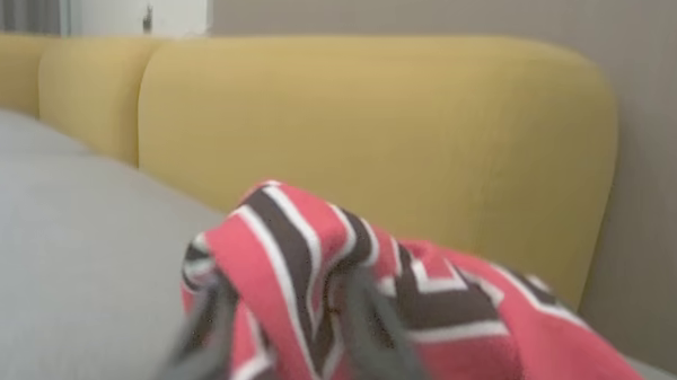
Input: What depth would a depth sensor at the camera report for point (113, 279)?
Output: around 0.609 meters
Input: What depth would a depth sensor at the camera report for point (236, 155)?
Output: around 1.064 meters
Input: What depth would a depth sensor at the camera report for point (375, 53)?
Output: around 0.834 meters
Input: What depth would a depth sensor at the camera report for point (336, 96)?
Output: around 0.848 meters
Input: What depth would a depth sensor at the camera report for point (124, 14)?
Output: around 2.349 meters
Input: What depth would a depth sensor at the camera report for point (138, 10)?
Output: around 2.221 meters
